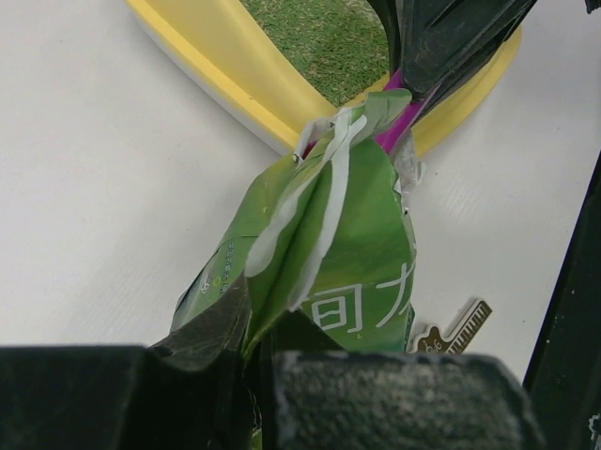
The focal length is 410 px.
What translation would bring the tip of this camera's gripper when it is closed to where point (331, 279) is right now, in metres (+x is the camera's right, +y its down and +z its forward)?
(0.026, 0.005, 0.025)

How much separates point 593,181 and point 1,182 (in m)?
0.600

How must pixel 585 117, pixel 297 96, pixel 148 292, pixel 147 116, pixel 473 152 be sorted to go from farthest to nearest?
pixel 585 117
pixel 473 152
pixel 147 116
pixel 148 292
pixel 297 96

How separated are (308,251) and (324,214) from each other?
1.1 cm

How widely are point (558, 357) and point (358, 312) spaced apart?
0.283m

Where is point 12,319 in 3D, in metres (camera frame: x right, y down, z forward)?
(-0.242, 0.079, 0.324)

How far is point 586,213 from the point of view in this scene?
1.409 ft

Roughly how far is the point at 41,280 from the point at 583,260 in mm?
505

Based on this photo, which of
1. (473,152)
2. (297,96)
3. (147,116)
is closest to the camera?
(297,96)

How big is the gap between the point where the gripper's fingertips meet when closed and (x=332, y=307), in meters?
0.050

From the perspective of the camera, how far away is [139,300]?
1.127 feet

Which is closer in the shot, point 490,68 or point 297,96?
point 297,96

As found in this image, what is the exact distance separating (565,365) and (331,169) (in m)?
0.369

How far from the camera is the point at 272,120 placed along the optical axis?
0.325 meters

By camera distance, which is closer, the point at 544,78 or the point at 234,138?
the point at 234,138

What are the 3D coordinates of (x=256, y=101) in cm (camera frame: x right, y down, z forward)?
(-3.6, -9.9, 32.7)

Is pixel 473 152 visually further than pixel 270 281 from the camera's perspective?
Yes

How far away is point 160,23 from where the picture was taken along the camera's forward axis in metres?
0.341

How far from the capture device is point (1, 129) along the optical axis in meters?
0.379

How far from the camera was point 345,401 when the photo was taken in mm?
31

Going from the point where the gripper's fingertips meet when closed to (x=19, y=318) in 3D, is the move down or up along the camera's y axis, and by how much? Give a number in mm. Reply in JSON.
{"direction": "down", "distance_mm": 60}

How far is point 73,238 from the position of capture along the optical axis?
1.160 feet

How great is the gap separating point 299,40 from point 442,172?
20.9 cm

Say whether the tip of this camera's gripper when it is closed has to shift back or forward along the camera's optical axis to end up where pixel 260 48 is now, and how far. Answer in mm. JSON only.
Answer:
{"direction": "forward", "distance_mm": 150}

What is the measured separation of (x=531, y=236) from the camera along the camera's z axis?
0.414 m

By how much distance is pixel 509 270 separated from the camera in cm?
39.8

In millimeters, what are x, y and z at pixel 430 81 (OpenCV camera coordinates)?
(64, -72, 207)
